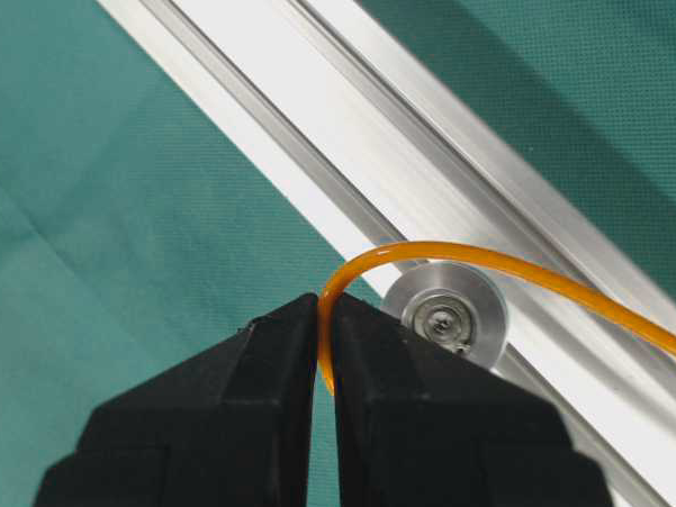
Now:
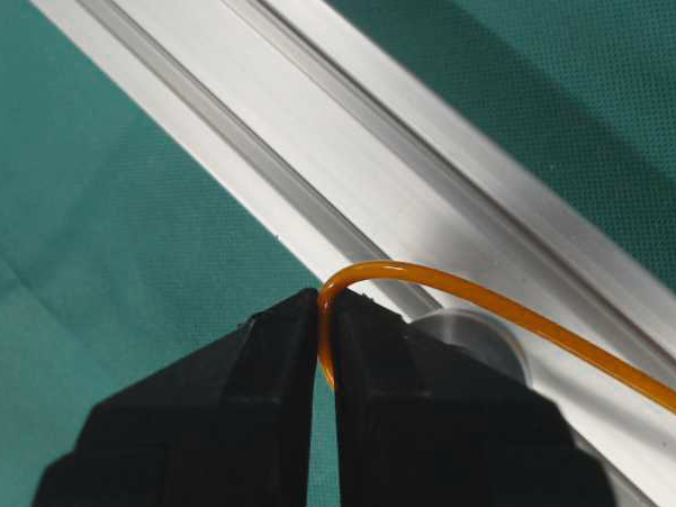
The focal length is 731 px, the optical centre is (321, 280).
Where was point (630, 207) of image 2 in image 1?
[597, 186]
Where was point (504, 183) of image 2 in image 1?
[491, 159]
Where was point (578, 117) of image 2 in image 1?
[557, 105]
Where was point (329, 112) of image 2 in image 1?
[340, 89]
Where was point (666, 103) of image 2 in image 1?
[632, 98]
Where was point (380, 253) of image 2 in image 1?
[379, 216]
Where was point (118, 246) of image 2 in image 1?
[133, 203]
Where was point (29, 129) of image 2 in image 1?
[53, 90]
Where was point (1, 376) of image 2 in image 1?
[14, 319]
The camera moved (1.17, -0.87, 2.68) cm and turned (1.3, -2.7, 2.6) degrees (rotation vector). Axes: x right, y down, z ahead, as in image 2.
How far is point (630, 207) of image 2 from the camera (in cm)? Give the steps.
In image 1: (597, 186)
Lens distortion: small
Corrected for the turn = (597, 186) rotated by (-1.3, 2.7, -2.6) degrees = (632, 188)
Shift in y = 188 - 207 = -19 px
Pixels from centre = 188 - 280 = -92 px
Depth = (focal length · move down - pixels from centre · move ahead) / shift = (731 · (-0.87) - (-92) · 2.68) / (-19) = (-635.97 - (-246.56)) / (-19) = -389.41 / (-19) = 20.5 cm
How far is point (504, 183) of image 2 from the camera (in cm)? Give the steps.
In image 1: (491, 159)
Lens distortion: small
Corrected for the turn = (491, 159) rotated by (-1.3, 2.7, -2.6) degrees = (522, 166)
Shift in x = 522 - 504 = 18 px
Pixels from centre = 522 - 321 = 201 px
Depth = (focal length · move right - pixels from centre · move ahead) / shift = (731 · 1.17 - 201 · 2.68) / 18 = (855.27 - 538.68) / 18 = 316.59 / 18 = 17.6 cm
